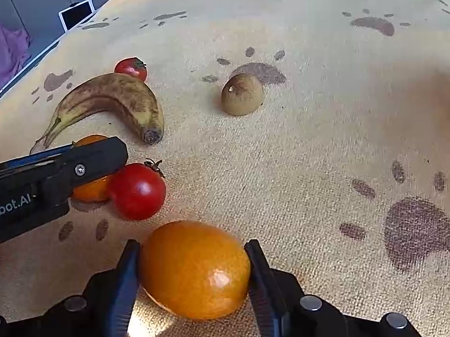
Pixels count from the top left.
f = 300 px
Check whether the width of the red tomato at column 139, row 190 is under 5 centimeters. Return a boolean. true
depth from camera for the large orange at column 192, row 265
Roughly is fine. about 10 centimeters
Which one is more in the foreground, the kiwi or the red tomato at column 139, row 190? the red tomato
camera to the smooth orange at column 93, row 192 distance pls
Roughly is fine. about 16 centimeters
